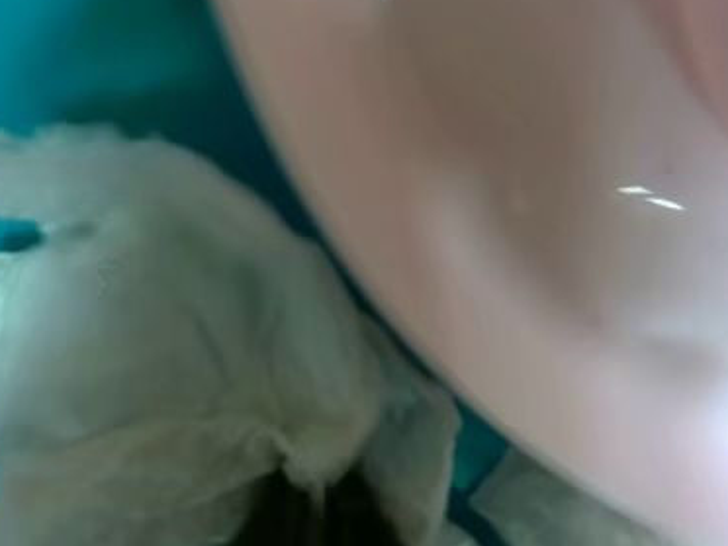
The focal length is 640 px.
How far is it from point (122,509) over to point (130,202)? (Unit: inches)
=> about 1.6 in
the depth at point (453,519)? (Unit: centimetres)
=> about 9.3 cm
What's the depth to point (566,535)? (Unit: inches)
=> about 3.3 in
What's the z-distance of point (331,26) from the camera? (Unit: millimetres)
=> about 66 mm
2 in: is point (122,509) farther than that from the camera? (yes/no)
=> yes
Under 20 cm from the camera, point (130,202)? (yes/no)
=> yes
